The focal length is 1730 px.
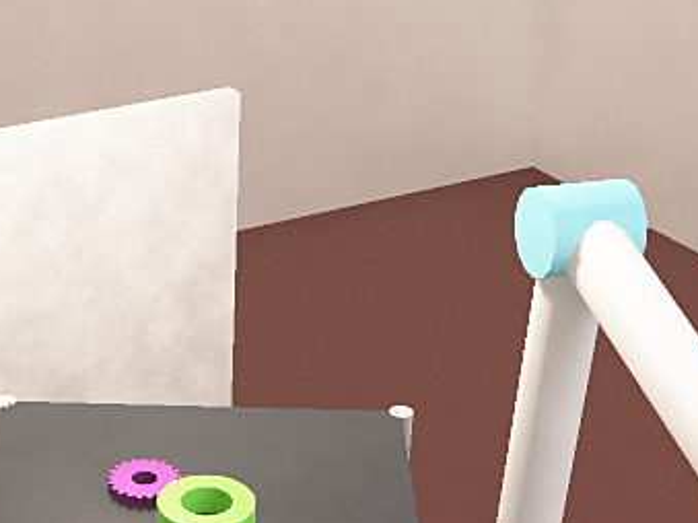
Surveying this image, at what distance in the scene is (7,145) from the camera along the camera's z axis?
1.626 metres

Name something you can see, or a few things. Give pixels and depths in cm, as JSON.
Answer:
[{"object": "gear", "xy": [141, 472], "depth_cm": 108.0}]

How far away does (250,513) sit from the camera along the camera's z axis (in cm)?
102.2

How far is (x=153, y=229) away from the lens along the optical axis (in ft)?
5.782

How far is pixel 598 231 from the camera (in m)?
1.128

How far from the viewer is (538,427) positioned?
1214mm
